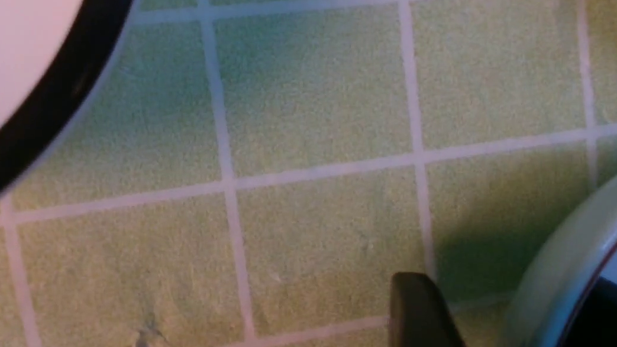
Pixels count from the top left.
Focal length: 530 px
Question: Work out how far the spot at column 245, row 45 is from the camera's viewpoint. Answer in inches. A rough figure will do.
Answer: roughly 5 inches

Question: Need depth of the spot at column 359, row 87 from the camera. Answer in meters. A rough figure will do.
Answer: roughly 0.12 meters

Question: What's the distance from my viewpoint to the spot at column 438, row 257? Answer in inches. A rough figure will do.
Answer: roughly 5 inches

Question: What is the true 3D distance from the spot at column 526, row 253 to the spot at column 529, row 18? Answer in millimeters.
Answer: roughly 57 millimeters

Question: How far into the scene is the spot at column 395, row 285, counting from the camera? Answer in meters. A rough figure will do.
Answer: roughly 0.11 meters

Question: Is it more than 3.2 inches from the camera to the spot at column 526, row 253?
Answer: yes

